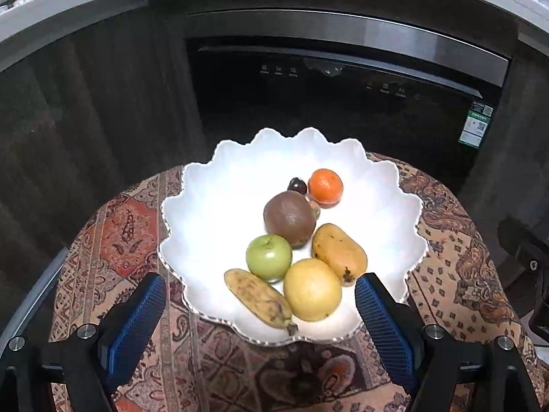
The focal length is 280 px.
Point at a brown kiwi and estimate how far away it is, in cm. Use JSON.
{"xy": [289, 218], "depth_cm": 29.4}
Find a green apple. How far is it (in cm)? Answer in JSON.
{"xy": [268, 257], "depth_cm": 26.5}
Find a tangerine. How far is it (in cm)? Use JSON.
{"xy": [325, 187], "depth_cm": 33.6}
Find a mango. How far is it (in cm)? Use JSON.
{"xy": [339, 252], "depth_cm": 26.8}
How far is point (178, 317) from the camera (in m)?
0.272
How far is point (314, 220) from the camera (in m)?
0.304
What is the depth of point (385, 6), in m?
0.300
